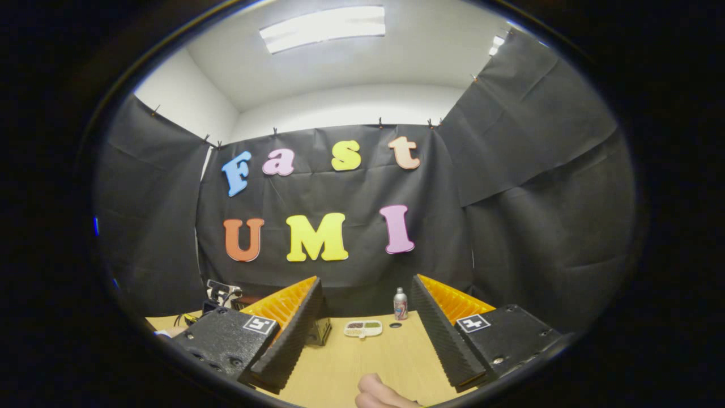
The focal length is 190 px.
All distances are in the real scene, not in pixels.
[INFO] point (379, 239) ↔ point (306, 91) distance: 2.483 meters
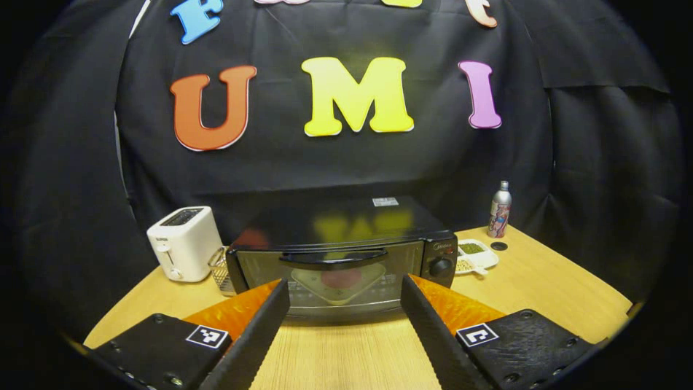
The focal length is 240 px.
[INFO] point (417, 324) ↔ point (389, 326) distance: 0.295 meters
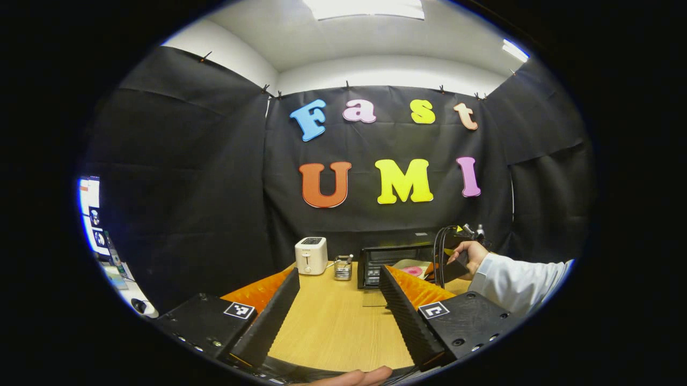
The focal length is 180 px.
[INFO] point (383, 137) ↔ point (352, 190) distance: 0.436 meters
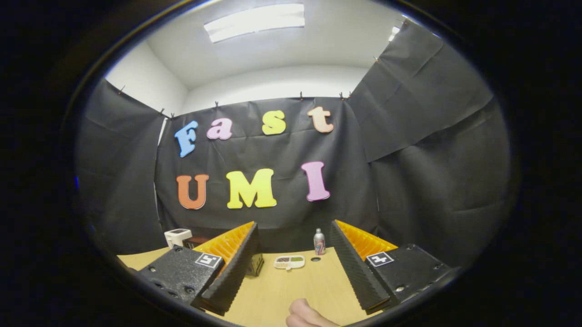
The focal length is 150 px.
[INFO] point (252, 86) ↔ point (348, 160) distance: 1.712 meters
